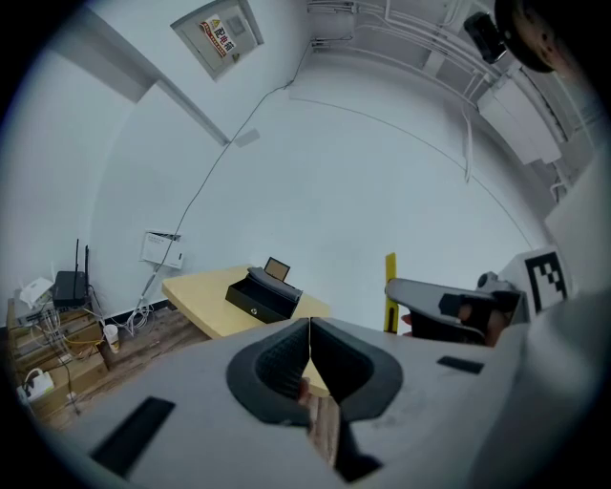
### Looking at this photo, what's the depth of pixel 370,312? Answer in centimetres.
82.0 centimetres, roughly.

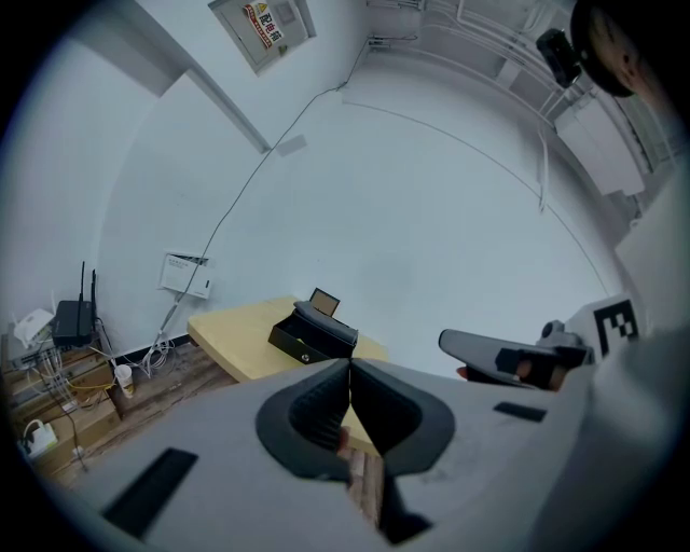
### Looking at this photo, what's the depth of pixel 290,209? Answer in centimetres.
89.4 centimetres, roughly.

